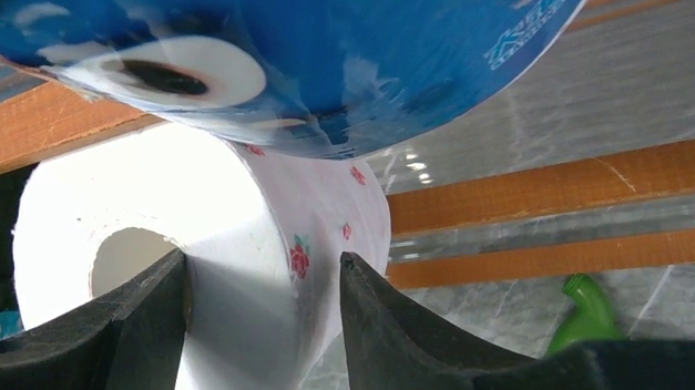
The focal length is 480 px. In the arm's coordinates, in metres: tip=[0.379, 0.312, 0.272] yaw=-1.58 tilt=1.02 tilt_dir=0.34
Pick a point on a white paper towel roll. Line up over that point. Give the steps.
White paper towel roll: pixel (262, 213)
Spot straight below the gripper: (264, 259)
Offset right in the image: about 0.012 m
Offset up in the image: about 0.014 m
Image right, in the arm's axes = (cos(yaw), sin(yaw)) = (cos(-1.58), sin(-1.58)) = (-0.009, -1.000)
Image up, in the arm's axes = (-sin(yaw), cos(yaw)) = (1.000, -0.009)
Move = offset right * image right + offset up * image up = 0.012 * (-0.009, -1.000) + 0.014 * (1.000, -0.009) = (0.014, -0.012) m
Goal = tip + move = (0.379, 0.312) + (0.014, -0.012) = (0.393, 0.300) m
Distance to move = sqrt(0.014^2 + (-0.012)^2) = 0.018 m
Lined up to begin with (within 0.02 m)? 0.018 < 0.02, so yes
